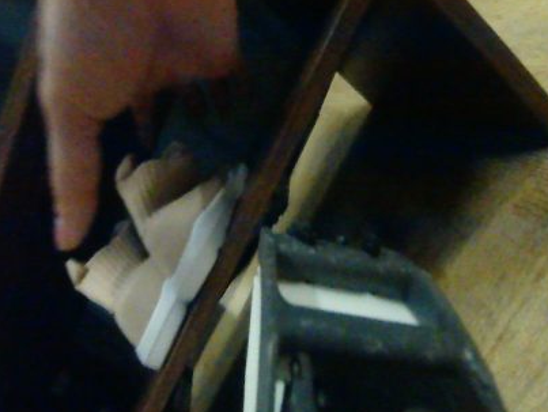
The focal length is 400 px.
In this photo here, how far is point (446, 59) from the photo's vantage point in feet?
0.683

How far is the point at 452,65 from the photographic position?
0.212m

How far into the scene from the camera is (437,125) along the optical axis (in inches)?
12.44

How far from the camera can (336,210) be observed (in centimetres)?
41.1

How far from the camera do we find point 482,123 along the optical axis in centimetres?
25.7

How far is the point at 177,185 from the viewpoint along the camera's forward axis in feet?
0.726

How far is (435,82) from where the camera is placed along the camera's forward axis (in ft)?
0.819

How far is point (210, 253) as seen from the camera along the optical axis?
0.196 m

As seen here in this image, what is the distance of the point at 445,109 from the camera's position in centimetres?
28.3

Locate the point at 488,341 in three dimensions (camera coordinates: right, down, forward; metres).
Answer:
(0.100, 0.063, 0.196)
